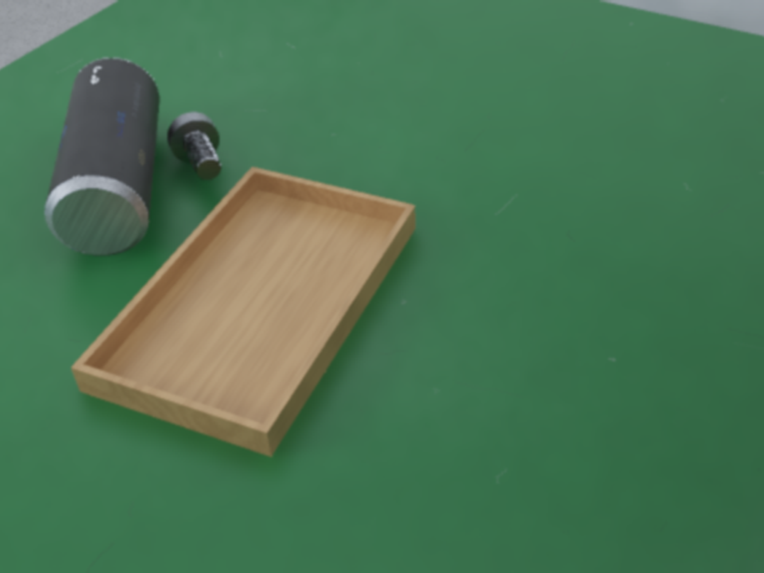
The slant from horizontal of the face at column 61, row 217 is 90 deg.
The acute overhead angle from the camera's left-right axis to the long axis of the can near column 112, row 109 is 83 deg.
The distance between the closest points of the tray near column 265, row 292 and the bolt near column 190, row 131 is 1.9 cm.
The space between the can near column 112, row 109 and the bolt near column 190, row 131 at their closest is 0.6 cm.
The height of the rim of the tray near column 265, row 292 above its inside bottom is 1.3 cm.
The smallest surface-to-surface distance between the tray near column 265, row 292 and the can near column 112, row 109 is 2.5 cm.
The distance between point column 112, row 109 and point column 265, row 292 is 14.7 cm.
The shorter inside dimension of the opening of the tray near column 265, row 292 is 9.5 cm.
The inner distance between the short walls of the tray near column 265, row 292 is 16.3 cm.
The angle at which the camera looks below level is 42 deg.
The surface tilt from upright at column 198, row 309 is 90 deg.
